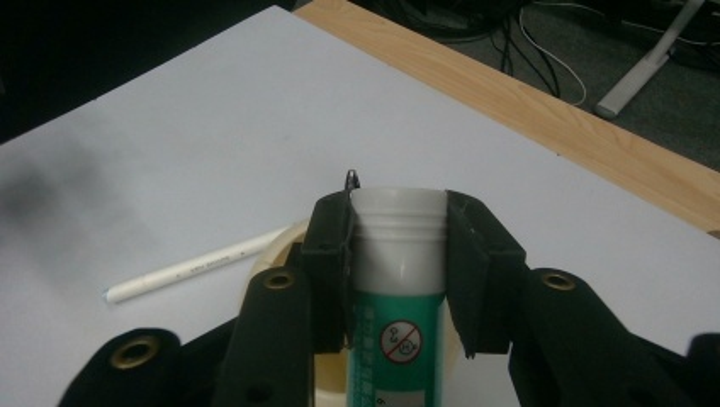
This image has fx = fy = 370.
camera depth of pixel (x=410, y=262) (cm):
9
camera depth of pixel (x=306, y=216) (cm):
30
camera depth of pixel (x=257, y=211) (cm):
30
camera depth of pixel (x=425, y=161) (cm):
33
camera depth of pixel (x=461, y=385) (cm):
23
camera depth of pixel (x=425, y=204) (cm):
9
